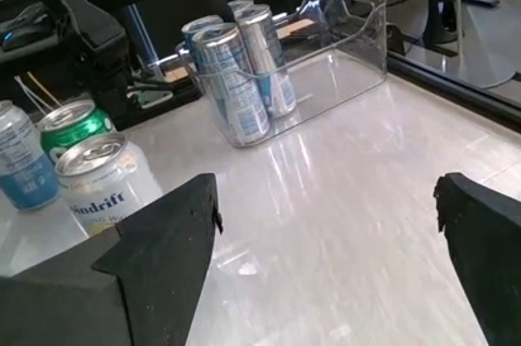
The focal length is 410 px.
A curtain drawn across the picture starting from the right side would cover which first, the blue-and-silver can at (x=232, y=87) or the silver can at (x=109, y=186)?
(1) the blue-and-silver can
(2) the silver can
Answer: 1
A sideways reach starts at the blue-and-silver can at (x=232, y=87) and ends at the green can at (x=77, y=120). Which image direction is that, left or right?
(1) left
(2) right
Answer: 1
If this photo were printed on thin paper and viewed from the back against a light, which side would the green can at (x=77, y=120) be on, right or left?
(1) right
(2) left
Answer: 1
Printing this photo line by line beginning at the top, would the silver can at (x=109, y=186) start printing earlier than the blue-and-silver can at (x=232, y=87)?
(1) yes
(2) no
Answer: 2
